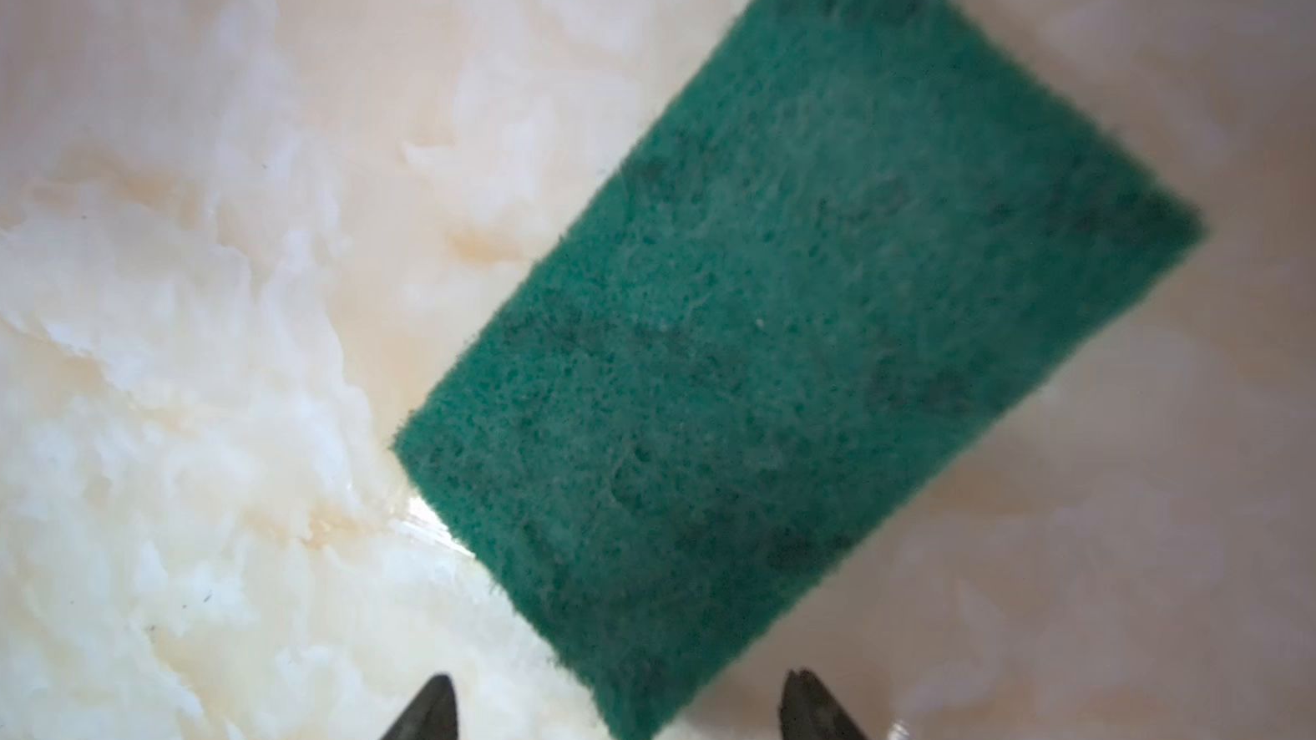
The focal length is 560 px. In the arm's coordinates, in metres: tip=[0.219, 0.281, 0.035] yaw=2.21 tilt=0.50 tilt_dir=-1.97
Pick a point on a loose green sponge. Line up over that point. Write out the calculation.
Loose green sponge: at (792, 316)
Where the gripper would land: (643, 637)
Error right in the image ≈ 0.028 m
Error up in the image ≈ 0.061 m
Image right, in the arm's axes = (cos(yaw), sin(yaw)) = (cos(2.21), sin(2.21)) = (-0.597, 0.803)
Image up, in the arm's axes = (-sin(yaw), cos(yaw)) = (-0.803, -0.597)
Move = error right · image right + error up · image up = 0.028 · (-0.597, 0.803) + 0.061 · (-0.803, -0.597) = (-0.066, -0.014) m
Goal = tip + move = (0.219, 0.281) + (-0.066, -0.014) = (0.153, 0.267) m
Length of the move = √((-0.066)² + (-0.014)²) = 0.067 m
Lined up before the move (within 0.02 m)? 0.067 ≥ 0.02, so no
